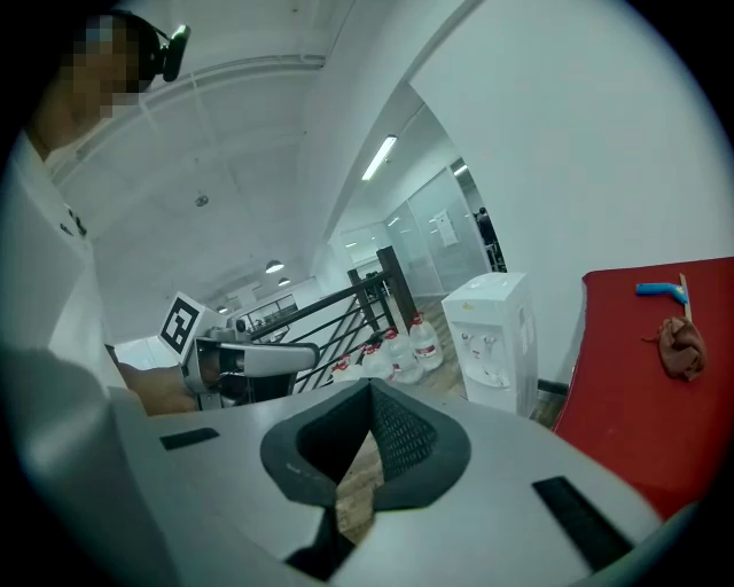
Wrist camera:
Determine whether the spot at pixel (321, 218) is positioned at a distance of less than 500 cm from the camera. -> yes
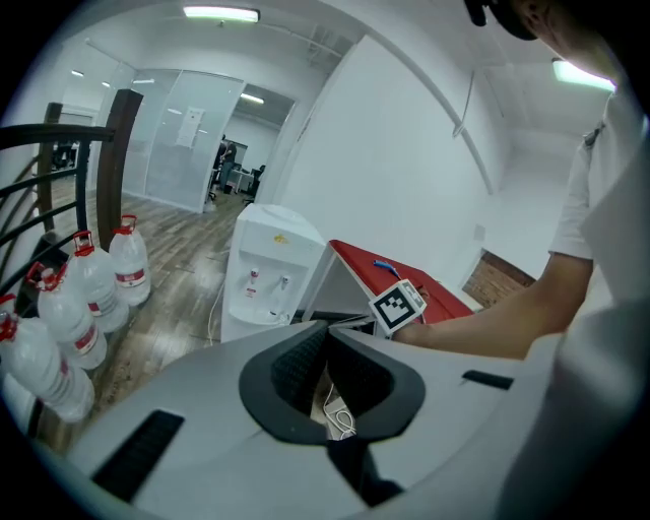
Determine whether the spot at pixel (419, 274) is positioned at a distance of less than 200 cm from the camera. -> yes
